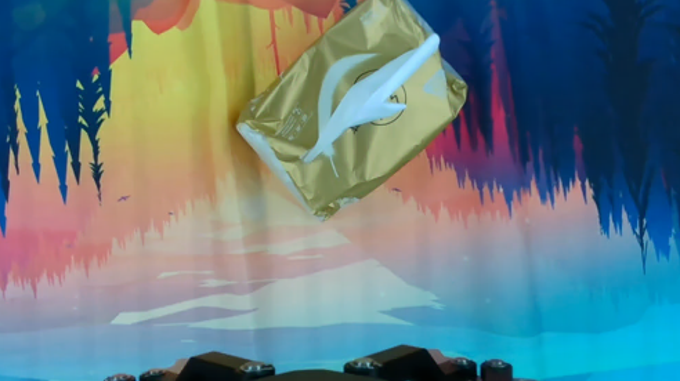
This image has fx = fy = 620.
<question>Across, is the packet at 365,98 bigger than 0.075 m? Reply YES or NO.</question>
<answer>YES</answer>
